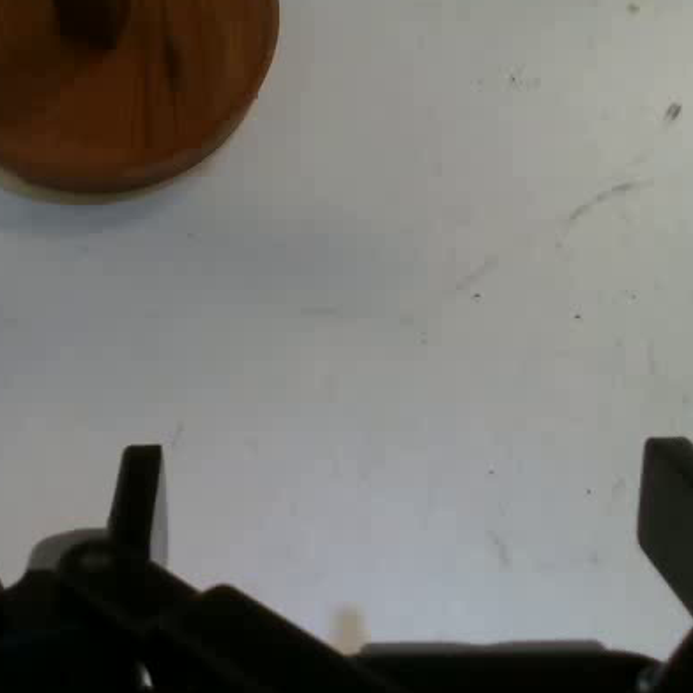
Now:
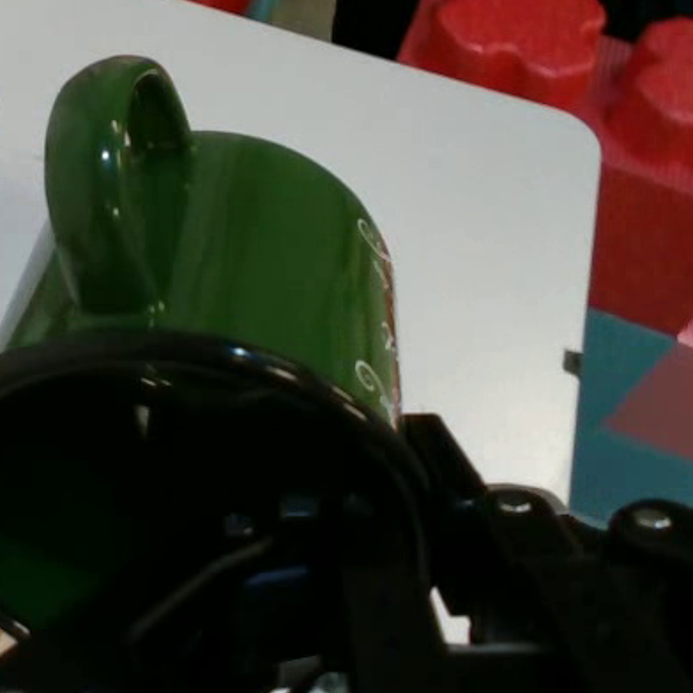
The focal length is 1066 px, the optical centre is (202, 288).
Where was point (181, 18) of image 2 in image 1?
out of view
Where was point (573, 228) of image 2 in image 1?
out of view
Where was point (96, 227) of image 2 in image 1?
out of view
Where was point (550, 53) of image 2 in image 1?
out of view
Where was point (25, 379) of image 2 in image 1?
moved
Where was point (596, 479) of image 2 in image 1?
out of view
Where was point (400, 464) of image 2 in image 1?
out of view
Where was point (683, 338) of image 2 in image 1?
out of view
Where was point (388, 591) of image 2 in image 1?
on the gripper
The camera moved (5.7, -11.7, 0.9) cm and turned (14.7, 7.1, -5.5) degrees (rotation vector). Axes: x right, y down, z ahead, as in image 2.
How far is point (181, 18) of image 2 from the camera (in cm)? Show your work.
In image 1: out of view, so can't triangulate
Estimated depth ≈ 68.7 cm
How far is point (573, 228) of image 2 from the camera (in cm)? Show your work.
In image 1: out of view, so can't triangulate
Estimated depth ≈ 62.0 cm
